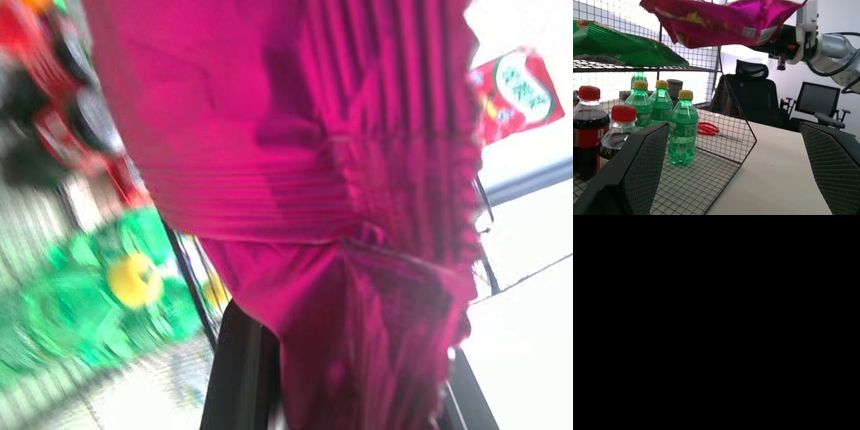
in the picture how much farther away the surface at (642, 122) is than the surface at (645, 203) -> 12.6 in
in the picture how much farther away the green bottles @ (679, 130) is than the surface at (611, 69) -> 6.9 in
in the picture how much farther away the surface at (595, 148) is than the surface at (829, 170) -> 9.0 in
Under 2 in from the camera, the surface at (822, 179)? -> nope
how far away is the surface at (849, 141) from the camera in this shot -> 2.8 in
